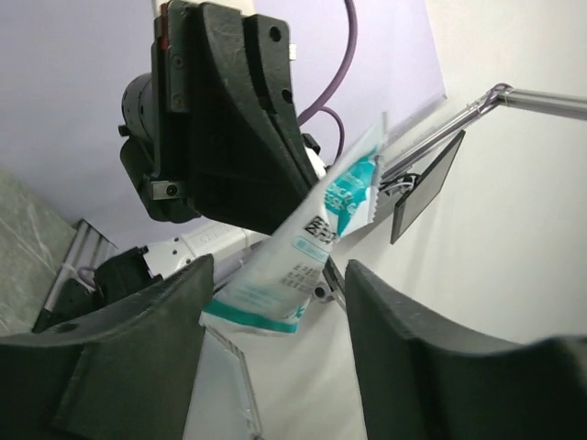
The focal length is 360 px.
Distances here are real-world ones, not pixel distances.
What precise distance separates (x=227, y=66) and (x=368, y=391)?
141 millimetres

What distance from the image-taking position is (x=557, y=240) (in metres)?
1.343

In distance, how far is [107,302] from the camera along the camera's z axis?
17.08 inches

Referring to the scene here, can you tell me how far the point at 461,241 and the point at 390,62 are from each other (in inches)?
25.85

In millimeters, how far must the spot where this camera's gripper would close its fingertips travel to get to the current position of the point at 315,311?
997

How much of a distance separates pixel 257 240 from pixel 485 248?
102.1 centimetres

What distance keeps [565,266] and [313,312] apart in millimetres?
1097

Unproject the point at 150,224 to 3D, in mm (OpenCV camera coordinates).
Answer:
(-297, 4, 752)

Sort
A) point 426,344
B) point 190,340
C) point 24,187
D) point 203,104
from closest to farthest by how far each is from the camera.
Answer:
point 426,344, point 190,340, point 203,104, point 24,187

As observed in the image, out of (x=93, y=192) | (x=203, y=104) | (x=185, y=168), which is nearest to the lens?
(x=203, y=104)

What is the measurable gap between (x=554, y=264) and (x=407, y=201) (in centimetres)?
105.9

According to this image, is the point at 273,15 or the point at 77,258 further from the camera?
the point at 273,15

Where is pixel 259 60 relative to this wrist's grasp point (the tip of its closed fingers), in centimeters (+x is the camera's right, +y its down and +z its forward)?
(-1.0, -9.5, 2.2)

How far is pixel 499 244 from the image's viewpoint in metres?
1.248

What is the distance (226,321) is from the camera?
0.131 m

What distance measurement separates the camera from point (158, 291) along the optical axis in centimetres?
10.3

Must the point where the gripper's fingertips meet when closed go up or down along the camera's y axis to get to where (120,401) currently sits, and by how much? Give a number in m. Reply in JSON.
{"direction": "down", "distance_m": 0.018}

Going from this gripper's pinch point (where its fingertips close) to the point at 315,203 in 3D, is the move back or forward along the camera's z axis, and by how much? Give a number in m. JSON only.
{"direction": "back", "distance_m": 0.030}

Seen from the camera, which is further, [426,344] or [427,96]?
[427,96]

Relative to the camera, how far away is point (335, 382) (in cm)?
128.1

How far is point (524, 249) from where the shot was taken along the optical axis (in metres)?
1.305

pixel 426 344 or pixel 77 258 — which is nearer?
pixel 426 344

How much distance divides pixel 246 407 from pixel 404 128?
2.602 feet

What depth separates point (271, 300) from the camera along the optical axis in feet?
0.441

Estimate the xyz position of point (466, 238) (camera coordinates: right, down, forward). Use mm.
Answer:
(579, 55, 1188)

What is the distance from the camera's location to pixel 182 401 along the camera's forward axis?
0.356 ft

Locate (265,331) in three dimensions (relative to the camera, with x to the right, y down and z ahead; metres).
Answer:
(-0.011, 0.045, 0.147)
